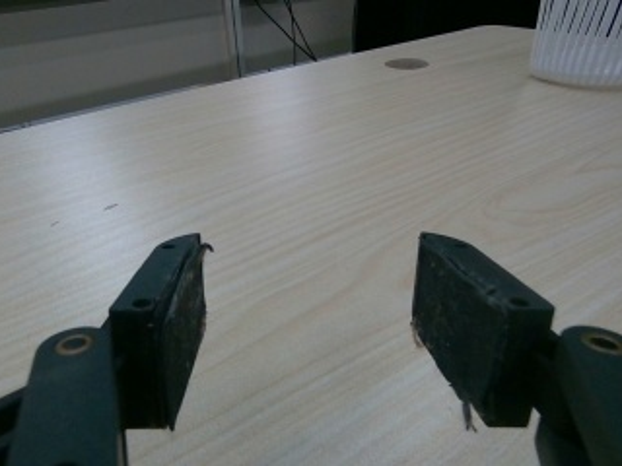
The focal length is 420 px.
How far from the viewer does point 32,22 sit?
1126 millimetres

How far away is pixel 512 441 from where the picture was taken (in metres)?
0.132

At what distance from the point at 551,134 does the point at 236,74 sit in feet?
4.692

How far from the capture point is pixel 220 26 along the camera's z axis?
1461 mm

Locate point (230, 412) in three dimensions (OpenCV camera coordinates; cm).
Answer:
(-2.7, 5.9, 13.5)

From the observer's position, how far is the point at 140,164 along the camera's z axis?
29.3 centimetres

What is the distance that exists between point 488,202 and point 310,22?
1.640 m

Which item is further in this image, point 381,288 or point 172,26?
point 172,26

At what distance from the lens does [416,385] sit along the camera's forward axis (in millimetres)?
147

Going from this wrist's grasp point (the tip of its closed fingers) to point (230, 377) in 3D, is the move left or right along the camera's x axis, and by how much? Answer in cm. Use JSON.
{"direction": "left", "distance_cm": 2.9}

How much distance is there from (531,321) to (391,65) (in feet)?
1.707

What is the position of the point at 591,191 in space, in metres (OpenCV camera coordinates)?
(0.163, -0.024, 0.259)

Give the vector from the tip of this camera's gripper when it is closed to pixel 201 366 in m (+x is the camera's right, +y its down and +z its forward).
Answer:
(-0.041, 0.042, 0.037)

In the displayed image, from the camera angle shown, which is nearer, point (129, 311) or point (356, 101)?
point (129, 311)

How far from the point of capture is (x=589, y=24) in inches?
15.20

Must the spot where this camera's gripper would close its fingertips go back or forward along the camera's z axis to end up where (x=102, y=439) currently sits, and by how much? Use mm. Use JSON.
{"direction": "back", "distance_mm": 66}

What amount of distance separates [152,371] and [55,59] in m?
1.472

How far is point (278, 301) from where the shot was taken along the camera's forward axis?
7.08 inches

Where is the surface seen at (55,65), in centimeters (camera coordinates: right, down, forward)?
(-78.3, -51.6, 121.5)

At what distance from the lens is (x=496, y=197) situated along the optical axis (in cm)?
25.4

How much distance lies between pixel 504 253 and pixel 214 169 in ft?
0.600

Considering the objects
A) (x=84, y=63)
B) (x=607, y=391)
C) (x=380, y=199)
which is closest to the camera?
(x=607, y=391)

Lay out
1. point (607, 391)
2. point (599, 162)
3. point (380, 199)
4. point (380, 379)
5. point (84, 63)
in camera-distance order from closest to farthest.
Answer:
point (607, 391) → point (380, 379) → point (380, 199) → point (599, 162) → point (84, 63)

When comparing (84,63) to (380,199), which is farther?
(84,63)

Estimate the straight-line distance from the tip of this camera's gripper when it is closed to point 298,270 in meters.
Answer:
0.085

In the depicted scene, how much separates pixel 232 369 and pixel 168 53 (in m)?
1.487

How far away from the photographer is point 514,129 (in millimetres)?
341
